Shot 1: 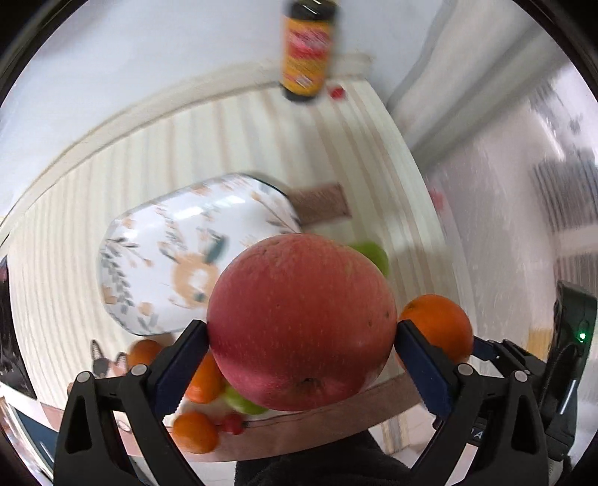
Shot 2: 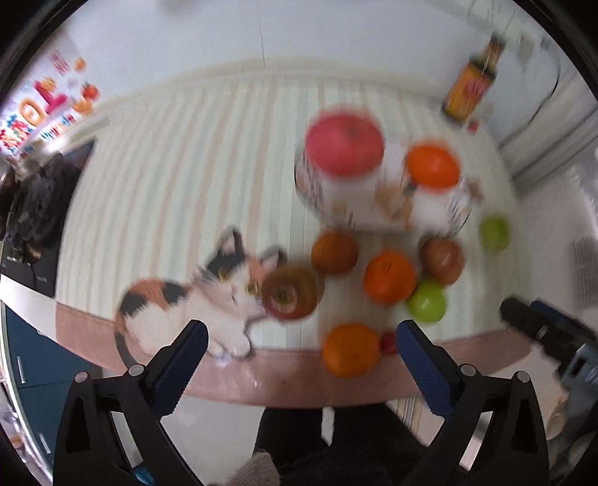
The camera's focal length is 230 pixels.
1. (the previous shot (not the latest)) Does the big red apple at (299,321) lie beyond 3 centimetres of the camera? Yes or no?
yes
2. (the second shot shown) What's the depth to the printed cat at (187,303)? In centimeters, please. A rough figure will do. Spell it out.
twenty-seven centimetres
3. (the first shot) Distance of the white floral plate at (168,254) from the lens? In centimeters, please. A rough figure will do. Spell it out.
twenty-five centimetres
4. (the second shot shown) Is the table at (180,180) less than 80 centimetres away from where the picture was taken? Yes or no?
yes
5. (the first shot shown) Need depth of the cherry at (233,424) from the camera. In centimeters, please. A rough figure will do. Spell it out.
twenty-two centimetres
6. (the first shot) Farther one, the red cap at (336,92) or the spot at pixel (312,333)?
the red cap at (336,92)
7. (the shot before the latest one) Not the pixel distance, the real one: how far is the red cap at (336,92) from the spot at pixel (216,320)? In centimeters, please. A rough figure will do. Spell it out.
thirty-five centimetres
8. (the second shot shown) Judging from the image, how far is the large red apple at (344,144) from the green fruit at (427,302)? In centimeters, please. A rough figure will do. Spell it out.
twenty centimetres
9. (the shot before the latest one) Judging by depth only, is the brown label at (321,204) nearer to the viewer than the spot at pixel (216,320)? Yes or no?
no
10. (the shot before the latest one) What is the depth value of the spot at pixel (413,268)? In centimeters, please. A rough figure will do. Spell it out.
twenty-eight centimetres
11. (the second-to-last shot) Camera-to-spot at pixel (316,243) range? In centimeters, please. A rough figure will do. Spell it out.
ten centimetres
